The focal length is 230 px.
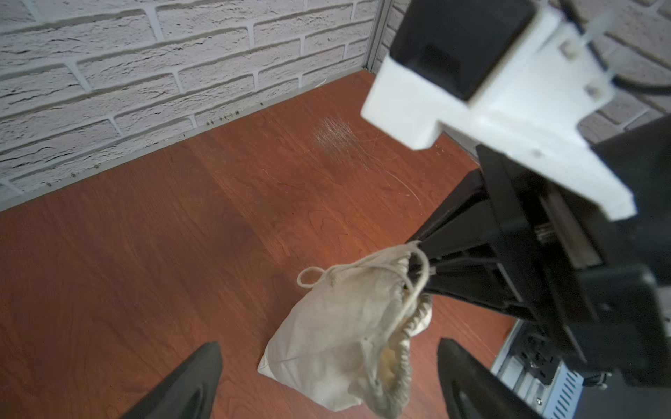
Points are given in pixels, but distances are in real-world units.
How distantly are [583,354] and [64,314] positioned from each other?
551 millimetres

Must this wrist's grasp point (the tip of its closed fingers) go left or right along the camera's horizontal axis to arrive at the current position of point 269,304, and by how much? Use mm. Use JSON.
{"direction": "left", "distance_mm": 100}

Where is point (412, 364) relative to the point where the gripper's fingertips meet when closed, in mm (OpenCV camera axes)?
(135, 176, 289)

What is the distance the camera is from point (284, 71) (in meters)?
0.610

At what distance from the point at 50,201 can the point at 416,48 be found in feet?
2.031

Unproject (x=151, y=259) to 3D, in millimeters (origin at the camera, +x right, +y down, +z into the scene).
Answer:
(-299, 68, 393)

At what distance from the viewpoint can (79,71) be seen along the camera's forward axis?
365 mm

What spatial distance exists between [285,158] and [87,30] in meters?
0.344

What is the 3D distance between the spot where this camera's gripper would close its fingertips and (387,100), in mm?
90

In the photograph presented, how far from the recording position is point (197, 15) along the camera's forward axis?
0.414 m

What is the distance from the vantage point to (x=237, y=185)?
486mm

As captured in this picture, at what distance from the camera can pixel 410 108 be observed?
75 millimetres

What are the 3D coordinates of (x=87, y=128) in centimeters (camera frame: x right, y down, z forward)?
(-43.6, -14.8, 42.1)

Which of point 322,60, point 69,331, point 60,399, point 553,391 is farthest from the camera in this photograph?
point 322,60

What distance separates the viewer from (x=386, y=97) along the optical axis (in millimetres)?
76

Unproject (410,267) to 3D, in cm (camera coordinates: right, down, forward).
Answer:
(5.2, 3.1, 15.2)

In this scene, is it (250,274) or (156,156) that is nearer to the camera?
(250,274)

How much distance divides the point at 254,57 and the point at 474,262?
601 mm

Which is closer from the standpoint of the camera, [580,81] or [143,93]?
[580,81]

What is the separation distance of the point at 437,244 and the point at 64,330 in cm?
49.7

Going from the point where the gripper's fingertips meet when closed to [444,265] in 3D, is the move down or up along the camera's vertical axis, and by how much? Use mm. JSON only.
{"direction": "up", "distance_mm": 23}

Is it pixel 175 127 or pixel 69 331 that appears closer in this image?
pixel 69 331

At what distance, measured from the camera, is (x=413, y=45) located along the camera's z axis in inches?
2.60

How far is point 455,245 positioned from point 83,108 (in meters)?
0.587

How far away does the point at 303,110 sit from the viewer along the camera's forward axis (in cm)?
62.3

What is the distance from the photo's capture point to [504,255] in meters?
0.106

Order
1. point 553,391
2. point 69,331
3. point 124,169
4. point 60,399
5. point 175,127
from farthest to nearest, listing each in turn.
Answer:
1. point 175,127
2. point 124,169
3. point 553,391
4. point 69,331
5. point 60,399
